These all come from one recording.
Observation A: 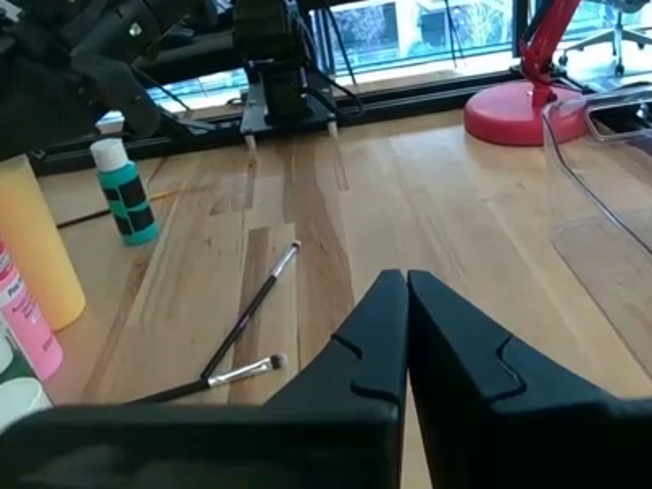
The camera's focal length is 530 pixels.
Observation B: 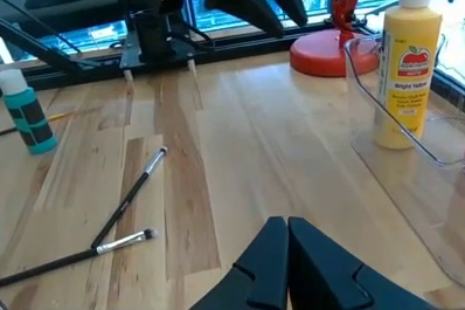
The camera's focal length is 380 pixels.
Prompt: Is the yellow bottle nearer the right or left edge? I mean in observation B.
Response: right

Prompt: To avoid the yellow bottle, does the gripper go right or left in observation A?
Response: right

